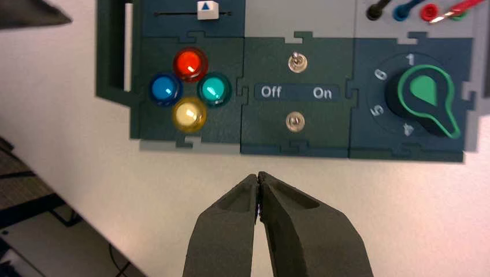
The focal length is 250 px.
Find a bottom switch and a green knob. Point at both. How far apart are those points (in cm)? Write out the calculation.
Bottom switch: at (294, 122), depth ≈ 22.3 cm
Green knob: at (426, 95), depth ≈ 19.4 cm
Difference across the image ≈ 10.2 cm
Depth difference = 22.3 − 19.4 = 2.9 cm
Distance = √(difference across the image² + depth difference²) = √(10.2² + 2.9²) = 10.6 cm
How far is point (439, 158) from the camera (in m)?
0.214
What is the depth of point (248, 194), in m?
0.103
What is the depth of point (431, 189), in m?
0.298
